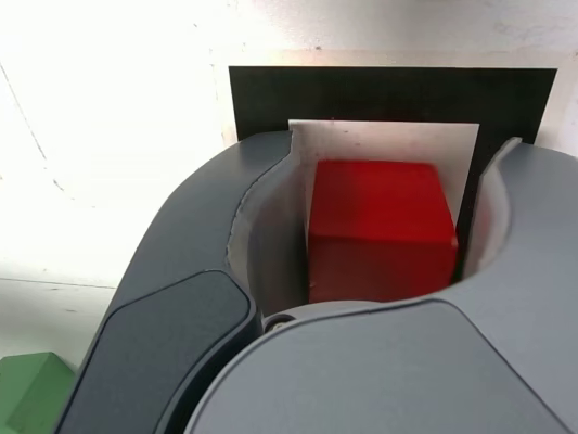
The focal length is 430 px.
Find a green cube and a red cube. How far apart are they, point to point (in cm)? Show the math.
Green cube: pixel (21, 398), depth ~ 22.3 cm
Red cube: pixel (382, 233), depth ~ 11.4 cm
Difference in the image plane ~ 19.8 cm
Depth difference = 22.3 - 11.4 = 10.9 cm
Straight-line distance = sqrt(difference in the image plane**2 + depth difference**2) = sqrt(19.8**2 + 10.9**2) = 22.6 cm
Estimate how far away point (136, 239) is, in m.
0.182
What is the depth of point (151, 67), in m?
0.137
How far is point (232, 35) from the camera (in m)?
0.128
